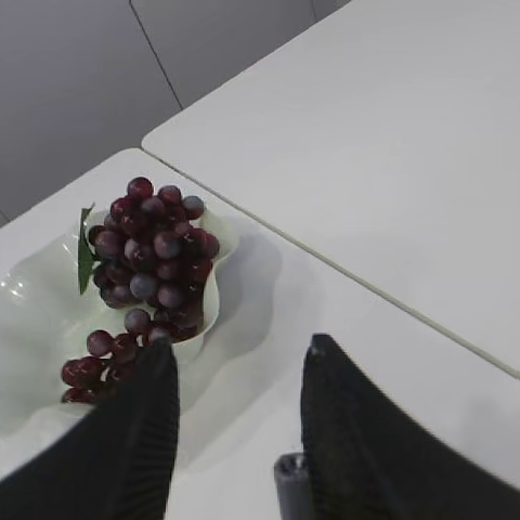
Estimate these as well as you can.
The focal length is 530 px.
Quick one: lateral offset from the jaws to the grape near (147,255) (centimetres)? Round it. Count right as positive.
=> -6
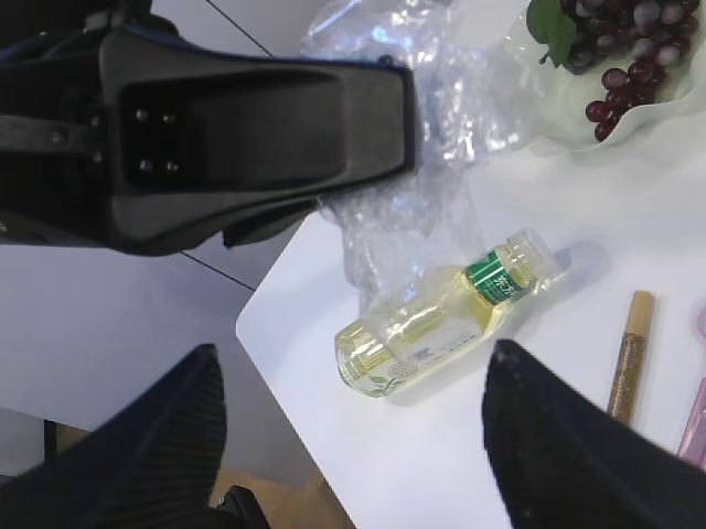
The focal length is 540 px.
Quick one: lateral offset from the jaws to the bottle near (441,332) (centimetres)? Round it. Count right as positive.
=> +8
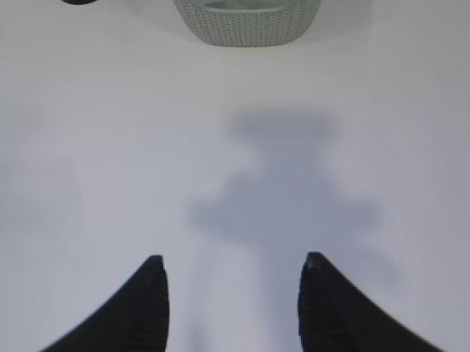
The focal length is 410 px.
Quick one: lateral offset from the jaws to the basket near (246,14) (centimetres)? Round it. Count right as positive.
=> +2
